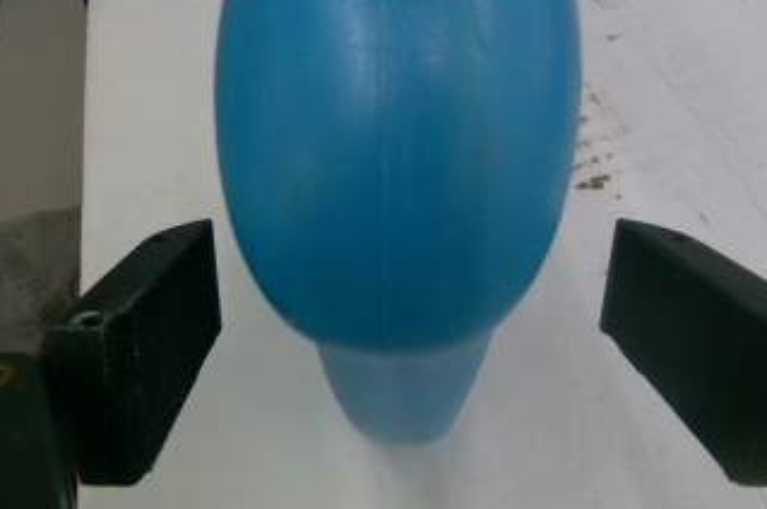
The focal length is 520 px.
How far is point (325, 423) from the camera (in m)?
0.20
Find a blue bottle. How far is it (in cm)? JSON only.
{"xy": [395, 78], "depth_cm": 5.9}
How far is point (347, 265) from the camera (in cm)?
6.5
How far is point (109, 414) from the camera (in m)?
0.07
